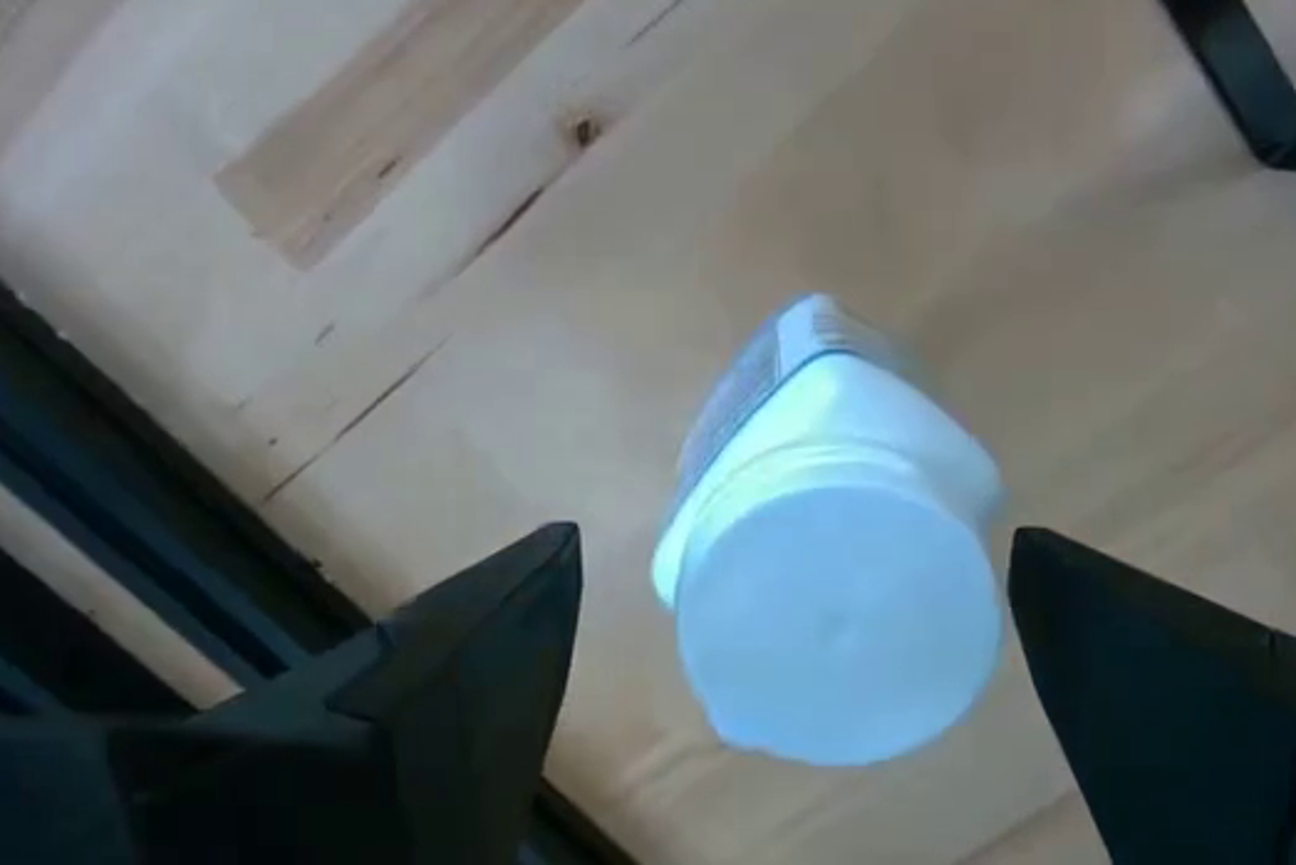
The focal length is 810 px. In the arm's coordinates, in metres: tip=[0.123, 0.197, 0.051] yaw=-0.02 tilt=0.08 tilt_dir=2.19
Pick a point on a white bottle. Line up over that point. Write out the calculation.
White bottle: at (826, 568)
Spot straight below the gripper: (812, 565)
Error right in the image ≈ 0.000 m
Error up in the image ≈ 0.009 m
Image right, in the arm's axes = (cos(yaw), sin(yaw)) = (cos(-0.02), sin(-0.02)) = (1.000, -0.020)
Image up, in the arm's axes = (-sin(yaw), cos(yaw)) = (0.020, 1.000)
Move = error right × image right + error up × image up = 0.000 × (1.000, -0.020) + 0.009 × (0.020, 1.000) = (0.000, 0.009) m
Target = tip + move = (0.123, 0.197) + (0.000, 0.009) = (0.123, 0.206) m
Length of the move = √(0.000² + 0.009²) = 0.009 m
Lined up before moving (within 0.02 m)? 0.009 < 0.02, so yes
